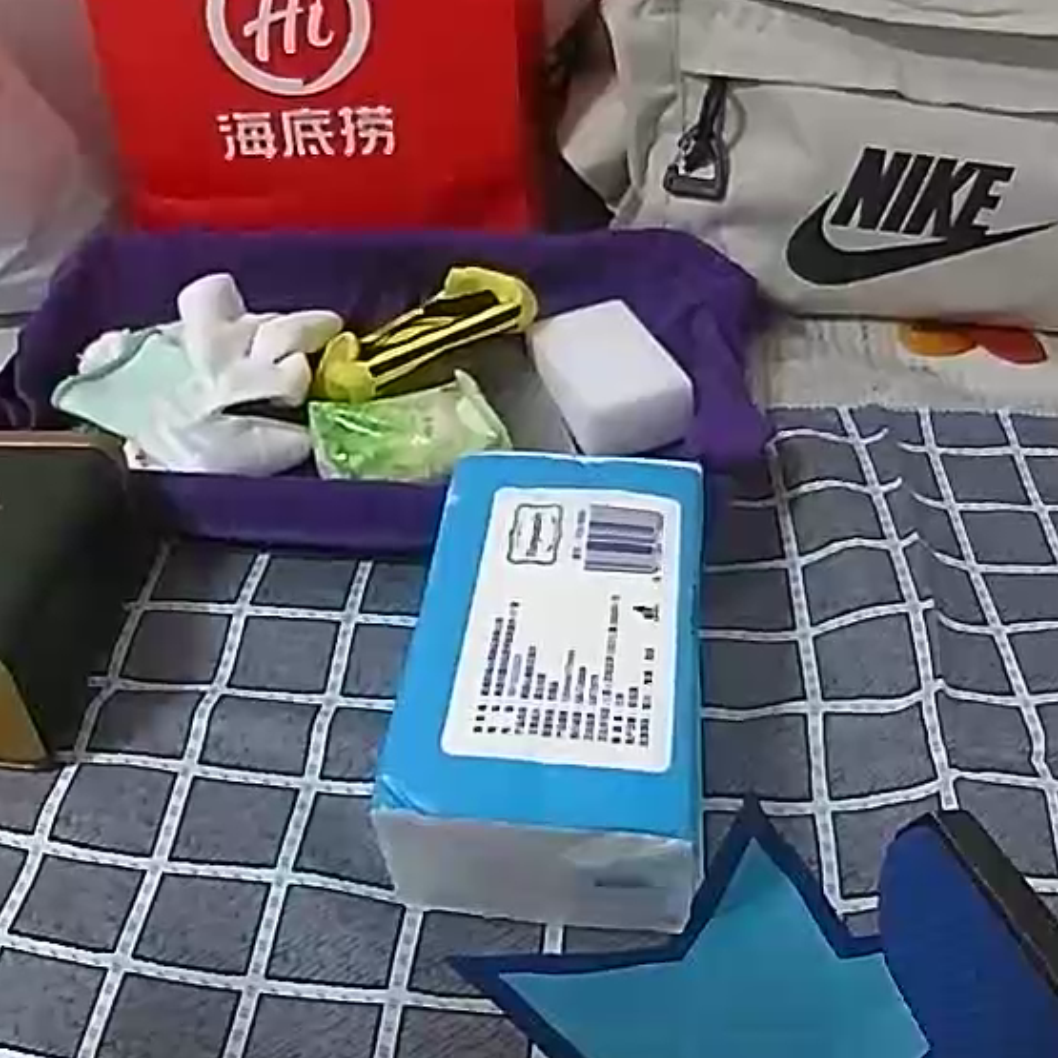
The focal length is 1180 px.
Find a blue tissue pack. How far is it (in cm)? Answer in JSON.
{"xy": [536, 782], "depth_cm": 30.7}
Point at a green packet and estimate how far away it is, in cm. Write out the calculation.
Location: (410, 439)
Edges: (314, 451), (496, 415)
Size in pixels = √((496 - 314)² + (451 - 415)²) = 186 px
Actual size ≈ 7.7 cm
Depth = focal length × actual size / size in pixels = 1180 × 7.7 / 186 = 48.8 cm
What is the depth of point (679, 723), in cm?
31.8
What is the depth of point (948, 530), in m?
0.447
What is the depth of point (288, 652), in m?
0.431
